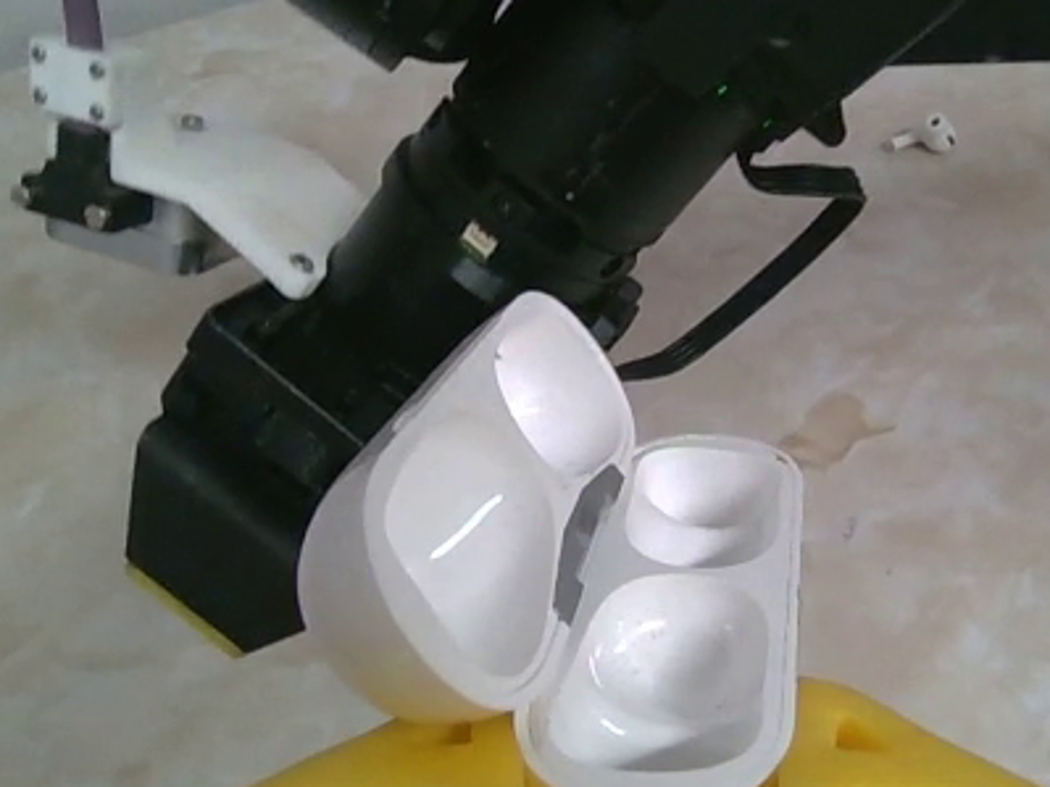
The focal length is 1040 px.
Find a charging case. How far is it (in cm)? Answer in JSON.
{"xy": [553, 575], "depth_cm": 8.9}
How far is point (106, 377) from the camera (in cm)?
43.0
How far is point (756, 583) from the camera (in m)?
0.091
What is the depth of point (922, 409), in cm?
41.0
